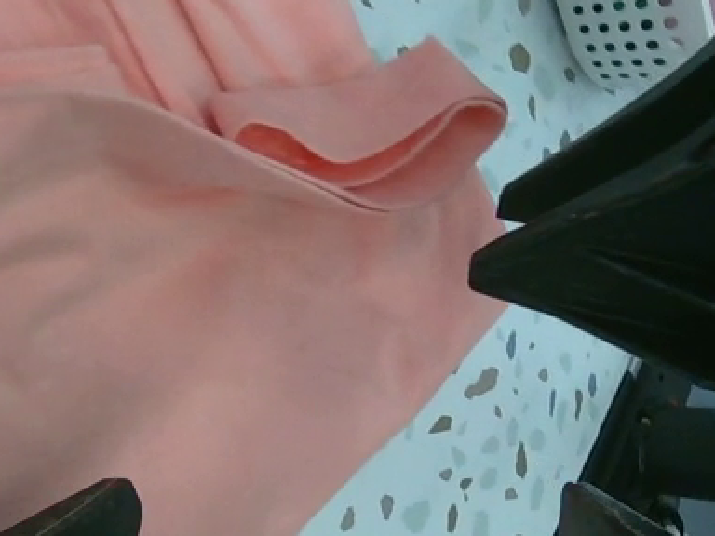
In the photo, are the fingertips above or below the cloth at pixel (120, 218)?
below
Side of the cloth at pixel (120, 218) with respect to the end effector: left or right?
left
